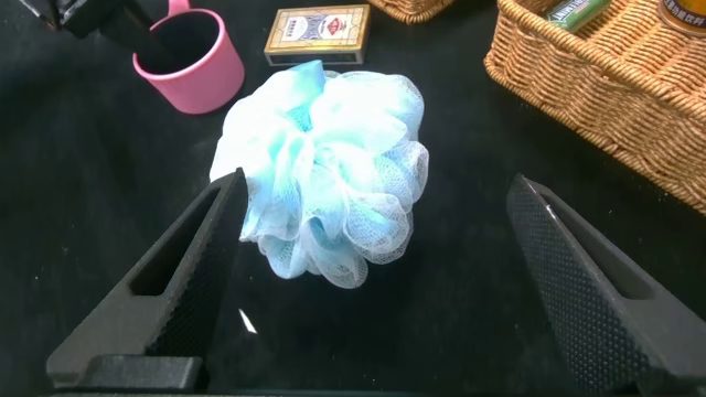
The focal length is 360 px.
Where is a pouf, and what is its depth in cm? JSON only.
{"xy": [325, 154], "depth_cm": 18.6}
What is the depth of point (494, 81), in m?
0.304
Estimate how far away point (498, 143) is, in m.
0.278
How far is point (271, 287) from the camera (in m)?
0.262
